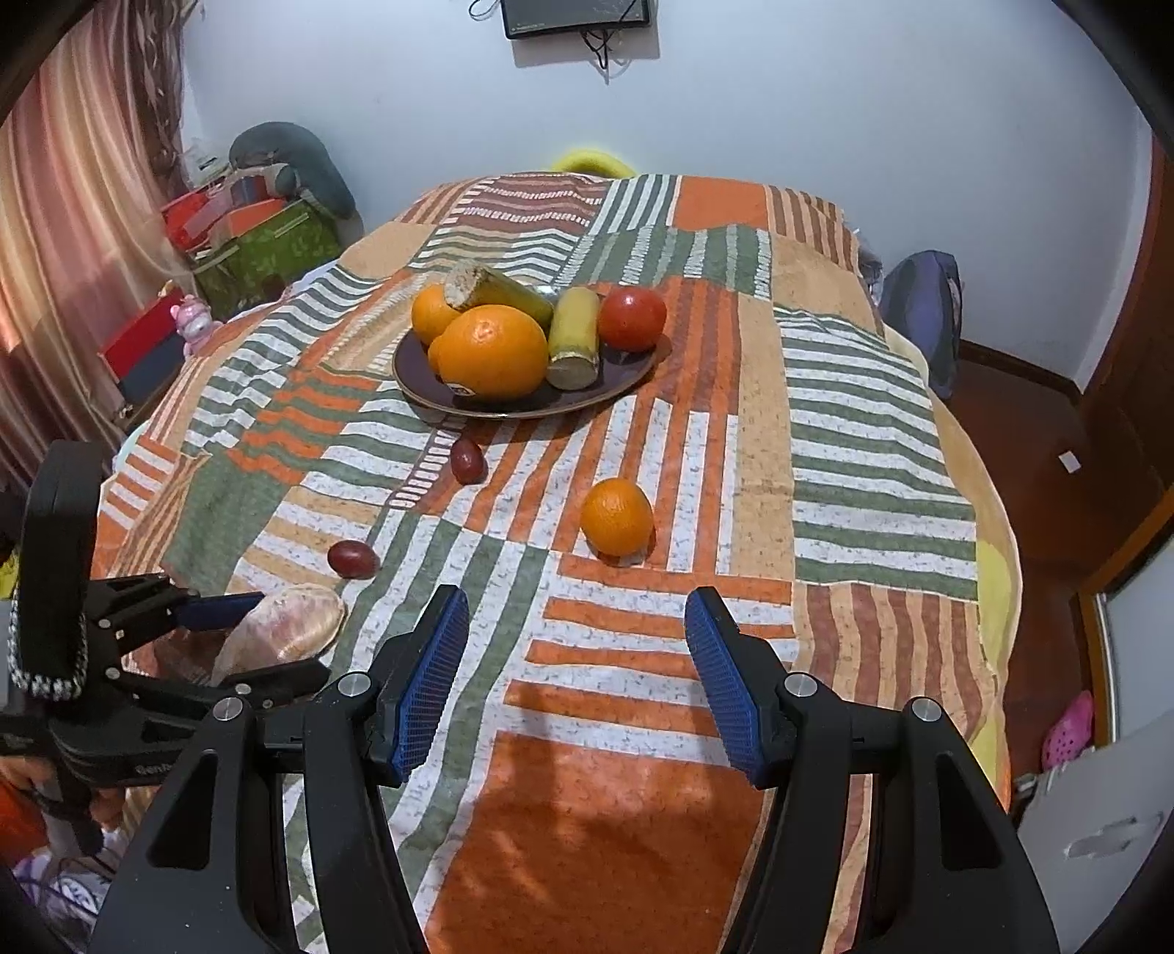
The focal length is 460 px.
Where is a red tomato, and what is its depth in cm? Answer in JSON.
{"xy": [633, 316], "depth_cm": 28.8}
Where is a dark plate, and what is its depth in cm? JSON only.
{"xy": [621, 369], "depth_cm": 30.0}
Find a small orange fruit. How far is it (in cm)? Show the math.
Location: (617, 511)
Endpoints: (617, 478), (617, 557)
Size in pixels = 557 − 478 = 79 px
Physical size ≈ 3.7 cm
Depth = focal length × physical size ÷ size in pixels = 460 × 3.7 ÷ 79 = 21.5 cm
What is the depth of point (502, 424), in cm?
28.5
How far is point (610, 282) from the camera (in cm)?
40.6
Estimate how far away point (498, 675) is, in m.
0.180
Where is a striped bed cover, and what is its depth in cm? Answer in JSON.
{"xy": [577, 809], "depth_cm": 14.2}
